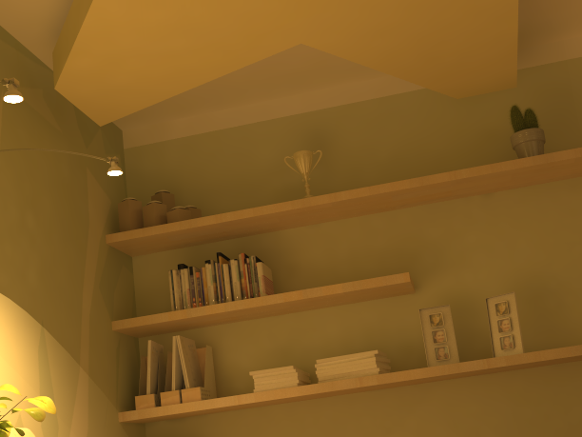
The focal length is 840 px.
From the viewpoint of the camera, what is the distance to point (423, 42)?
10.6ft

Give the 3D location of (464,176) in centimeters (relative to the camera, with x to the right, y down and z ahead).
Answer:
(73, -18, 356)

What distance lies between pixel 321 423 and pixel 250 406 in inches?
13.0

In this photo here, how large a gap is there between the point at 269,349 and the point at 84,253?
94cm

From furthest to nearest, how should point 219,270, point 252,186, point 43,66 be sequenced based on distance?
point 252,186 > point 219,270 > point 43,66

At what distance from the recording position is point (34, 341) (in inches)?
120

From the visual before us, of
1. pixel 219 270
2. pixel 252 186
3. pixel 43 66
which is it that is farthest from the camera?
pixel 252 186

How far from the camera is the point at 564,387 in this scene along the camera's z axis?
355cm

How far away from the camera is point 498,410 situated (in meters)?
3.58

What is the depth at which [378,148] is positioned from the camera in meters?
4.00

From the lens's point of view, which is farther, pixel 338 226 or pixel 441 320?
pixel 338 226

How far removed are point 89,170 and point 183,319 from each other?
0.79 meters

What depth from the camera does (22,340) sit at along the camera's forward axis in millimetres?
2954

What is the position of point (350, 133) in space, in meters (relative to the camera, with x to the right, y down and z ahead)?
(0.28, -0.40, 4.04)

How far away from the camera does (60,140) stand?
3563 mm

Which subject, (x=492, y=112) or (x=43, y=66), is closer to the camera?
(x=43, y=66)

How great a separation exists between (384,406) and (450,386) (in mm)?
300

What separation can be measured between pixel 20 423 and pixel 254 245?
4.89ft

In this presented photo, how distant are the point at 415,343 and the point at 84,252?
4.90 feet

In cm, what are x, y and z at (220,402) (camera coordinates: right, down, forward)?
(-30, 78, 355)

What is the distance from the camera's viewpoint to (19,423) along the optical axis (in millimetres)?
2835

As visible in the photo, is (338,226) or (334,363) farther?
(338,226)

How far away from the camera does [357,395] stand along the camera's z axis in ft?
12.2
